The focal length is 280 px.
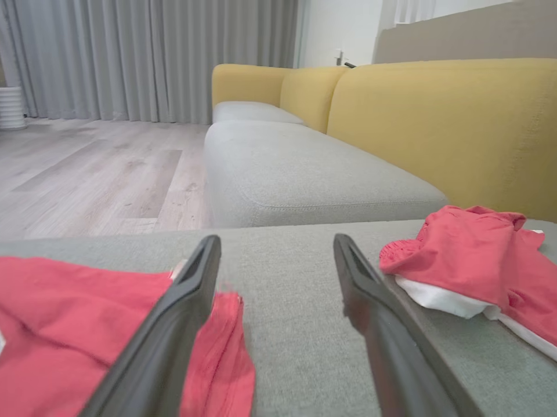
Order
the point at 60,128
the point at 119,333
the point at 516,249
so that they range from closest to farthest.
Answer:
the point at 119,333, the point at 516,249, the point at 60,128

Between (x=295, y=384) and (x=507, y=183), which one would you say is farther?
(x=507, y=183)

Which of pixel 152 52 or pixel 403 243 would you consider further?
pixel 152 52

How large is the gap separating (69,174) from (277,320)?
69.14 inches

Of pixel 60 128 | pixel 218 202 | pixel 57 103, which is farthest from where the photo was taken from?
pixel 57 103

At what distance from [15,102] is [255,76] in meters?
2.06

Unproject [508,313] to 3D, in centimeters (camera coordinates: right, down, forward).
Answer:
(20.1, 9.2, 23.9)

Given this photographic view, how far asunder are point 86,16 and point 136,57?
565 mm

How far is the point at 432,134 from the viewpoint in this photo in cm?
84.8

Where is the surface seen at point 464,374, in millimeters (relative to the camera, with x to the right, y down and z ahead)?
(134, 120, 195)

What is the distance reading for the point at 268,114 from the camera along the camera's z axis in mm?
1938

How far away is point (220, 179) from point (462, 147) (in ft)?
2.17

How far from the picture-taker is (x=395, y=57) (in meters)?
1.53

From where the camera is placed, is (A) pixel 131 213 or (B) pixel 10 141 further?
(B) pixel 10 141

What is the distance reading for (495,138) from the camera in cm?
65.9

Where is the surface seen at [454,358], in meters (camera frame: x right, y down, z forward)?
(0.134, 0.114, 0.207)

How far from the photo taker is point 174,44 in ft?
10.02

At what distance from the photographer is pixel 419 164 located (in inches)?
35.12

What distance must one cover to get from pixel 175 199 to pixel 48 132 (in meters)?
1.95

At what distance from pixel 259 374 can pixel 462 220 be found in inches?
10.29

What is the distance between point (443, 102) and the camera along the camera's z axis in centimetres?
81.5

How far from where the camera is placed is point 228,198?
69.0 cm

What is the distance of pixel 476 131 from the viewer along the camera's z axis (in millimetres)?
709
